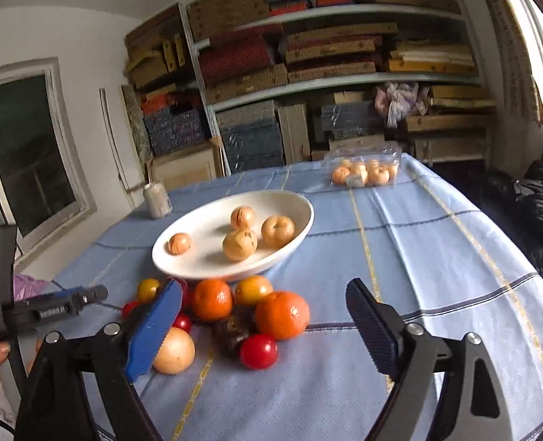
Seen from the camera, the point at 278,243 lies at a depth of 13 inches.
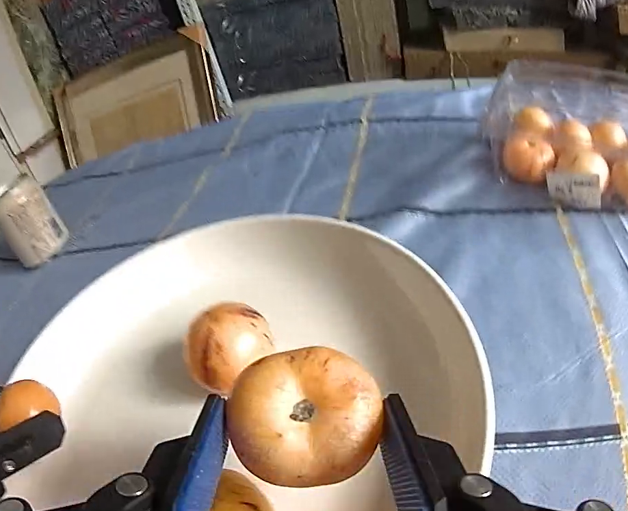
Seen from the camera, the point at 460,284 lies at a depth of 9 inches.
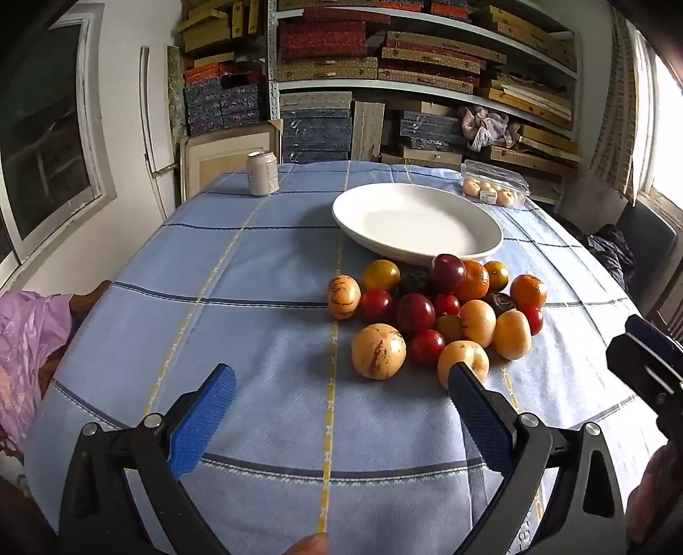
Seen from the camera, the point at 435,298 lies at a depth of 10 inches.
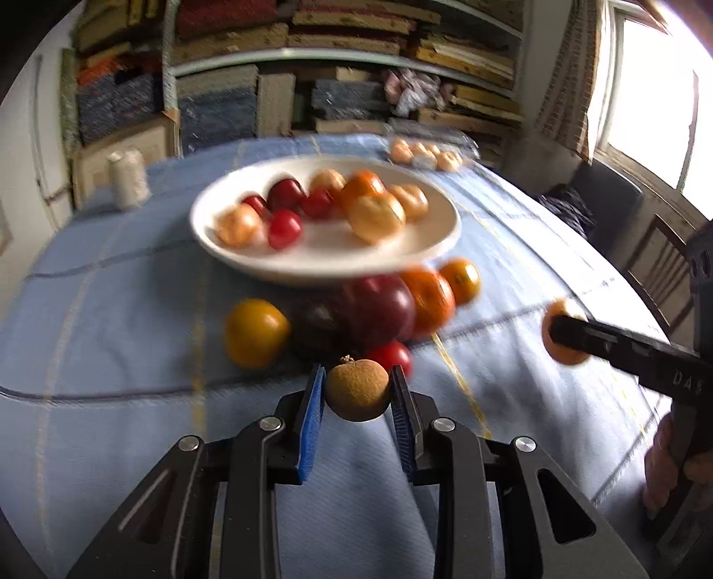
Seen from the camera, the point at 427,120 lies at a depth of 43 inches.
